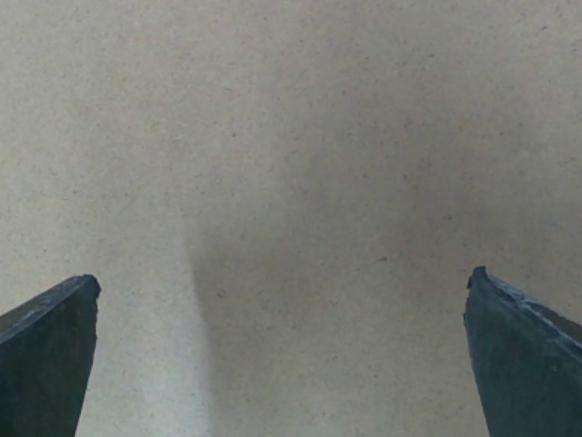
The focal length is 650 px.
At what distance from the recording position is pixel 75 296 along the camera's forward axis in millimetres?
131

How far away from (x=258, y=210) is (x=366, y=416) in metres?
0.063

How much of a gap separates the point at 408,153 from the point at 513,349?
72 millimetres

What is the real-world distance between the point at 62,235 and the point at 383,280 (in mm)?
98

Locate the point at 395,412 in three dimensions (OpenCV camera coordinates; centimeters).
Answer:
(2.8, 5.1, 17.2)

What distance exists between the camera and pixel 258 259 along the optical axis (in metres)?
0.183

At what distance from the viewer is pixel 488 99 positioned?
0.565 feet

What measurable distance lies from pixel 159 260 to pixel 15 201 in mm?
52

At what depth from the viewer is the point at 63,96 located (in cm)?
20.1

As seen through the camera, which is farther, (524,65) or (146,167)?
(146,167)

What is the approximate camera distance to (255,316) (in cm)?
18.3

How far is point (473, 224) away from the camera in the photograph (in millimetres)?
171

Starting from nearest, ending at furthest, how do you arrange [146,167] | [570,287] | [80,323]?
1. [80,323]
2. [570,287]
3. [146,167]

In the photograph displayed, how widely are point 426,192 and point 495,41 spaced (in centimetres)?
4.4

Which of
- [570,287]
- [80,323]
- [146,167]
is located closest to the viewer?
[80,323]

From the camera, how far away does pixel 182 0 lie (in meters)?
0.194

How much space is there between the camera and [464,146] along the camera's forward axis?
173 millimetres

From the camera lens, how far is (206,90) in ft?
0.624

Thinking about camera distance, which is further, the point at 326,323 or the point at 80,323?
the point at 326,323

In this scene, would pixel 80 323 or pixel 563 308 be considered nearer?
pixel 80 323

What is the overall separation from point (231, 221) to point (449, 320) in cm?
6.6

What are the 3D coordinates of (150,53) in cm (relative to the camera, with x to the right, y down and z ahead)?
(-4.2, -5.0, 19.5)

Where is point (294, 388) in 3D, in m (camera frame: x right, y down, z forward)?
(0.001, 0.047, 0.179)
